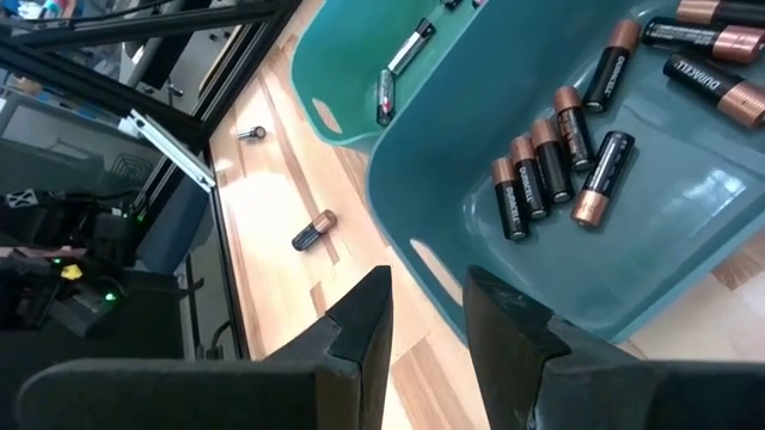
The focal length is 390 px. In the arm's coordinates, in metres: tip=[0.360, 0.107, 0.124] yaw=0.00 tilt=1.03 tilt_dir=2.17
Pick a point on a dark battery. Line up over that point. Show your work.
Dark battery: pixel (721, 87)
Going straight down, the gripper lands at: (578, 333)
Error right in the image ~ 0.084 m
Error up in the image ~ 0.095 m
Image right, in the arm's axes = (cos(yaw), sin(yaw)) = (cos(0.00), sin(0.00)) = (1.000, 0.000)
Image up, in the arm's axes = (-sin(yaw), cos(yaw)) = (0.000, 1.000)
Move = error right * image right + error up * image up = 0.084 * (1.000, 0.000) + 0.095 * (0.000, 1.000) = (0.084, 0.095) m
Target = tip + move = (0.360, 0.107) + (0.084, 0.095) = (0.444, 0.202) m
Distance to move = sqrt(0.084**2 + 0.095**2) = 0.127 m
Lined up before the move (within 0.02 m)? 0.127 >= 0.02, so no
